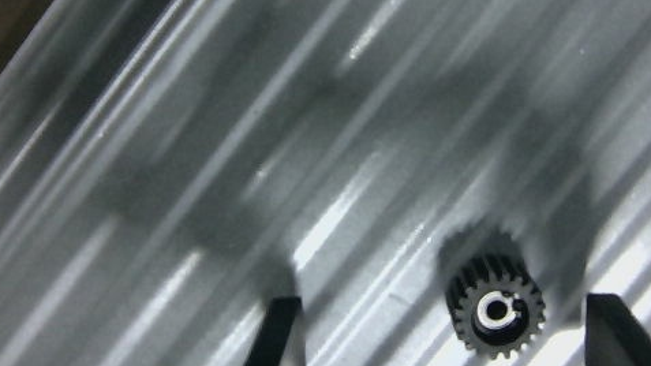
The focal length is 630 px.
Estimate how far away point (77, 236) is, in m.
0.15
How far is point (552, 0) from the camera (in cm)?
14.7
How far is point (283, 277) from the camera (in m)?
0.15
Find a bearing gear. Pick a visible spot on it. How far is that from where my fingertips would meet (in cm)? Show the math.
Where the fingertips would meet: at (442, 324), depth ~ 16.0 cm
Bearing gear: at (494, 299), depth ~ 14.5 cm
Forward = object depth - fingertip depth = 14.5 - 16.0 = -1.5 cm
Right of the fingertips ~ 1.1 cm
Down from the fingertips ~ -1.1 cm
Total distance = sqrt(forward**2 + right**2 + down**2) = sqrt((-1.5)**2 + 1.1**2 + (-1.1)**2) = 2.2 cm
